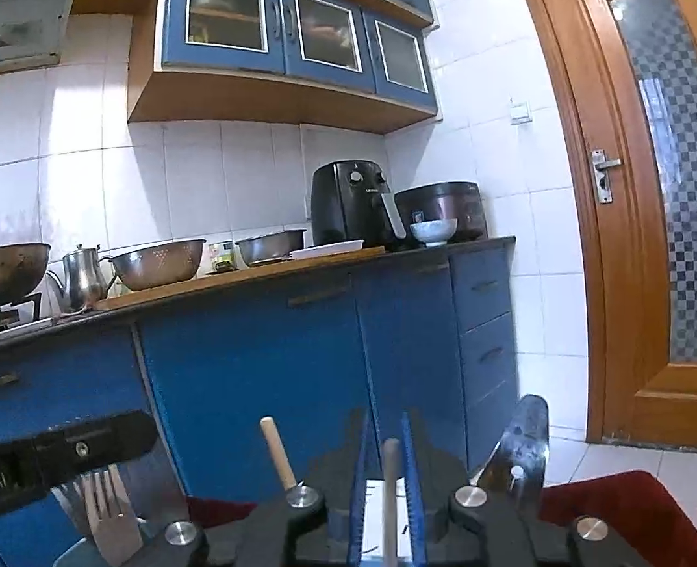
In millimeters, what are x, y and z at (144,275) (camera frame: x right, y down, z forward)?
(-401, -23, 712)

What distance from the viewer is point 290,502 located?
74mm

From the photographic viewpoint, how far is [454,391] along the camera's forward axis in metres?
1.118

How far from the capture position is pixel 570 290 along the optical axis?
1.246 m

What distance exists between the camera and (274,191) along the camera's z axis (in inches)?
52.66

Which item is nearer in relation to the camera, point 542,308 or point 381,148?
point 542,308

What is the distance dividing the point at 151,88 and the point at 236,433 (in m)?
0.847

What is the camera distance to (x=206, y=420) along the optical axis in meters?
0.622

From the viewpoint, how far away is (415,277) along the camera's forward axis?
1017mm

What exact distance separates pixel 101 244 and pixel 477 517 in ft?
3.722

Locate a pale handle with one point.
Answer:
(392, 493)

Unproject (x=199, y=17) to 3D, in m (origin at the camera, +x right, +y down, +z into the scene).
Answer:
(-0.405, -0.708, 0.829)

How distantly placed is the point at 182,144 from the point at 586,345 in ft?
4.954

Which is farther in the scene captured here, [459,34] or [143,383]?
[459,34]

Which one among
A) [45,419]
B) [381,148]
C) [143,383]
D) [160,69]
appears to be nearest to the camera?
[45,419]

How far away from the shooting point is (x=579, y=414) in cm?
126.2

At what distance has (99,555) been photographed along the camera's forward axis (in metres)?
0.134

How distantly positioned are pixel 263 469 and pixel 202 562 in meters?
0.706
